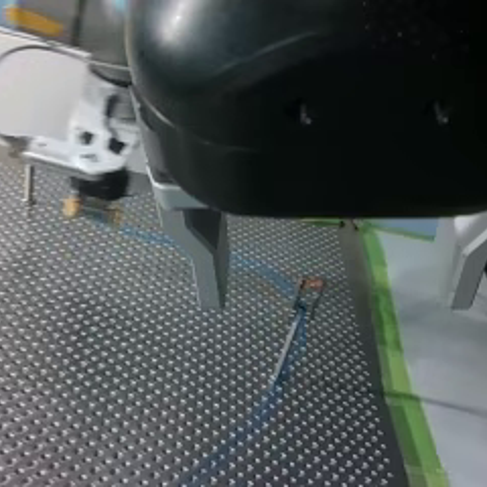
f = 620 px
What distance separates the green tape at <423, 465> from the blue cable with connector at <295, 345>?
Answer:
9.0 inches
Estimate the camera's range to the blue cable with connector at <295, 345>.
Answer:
33.8 inches
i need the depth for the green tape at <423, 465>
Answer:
29.5 inches
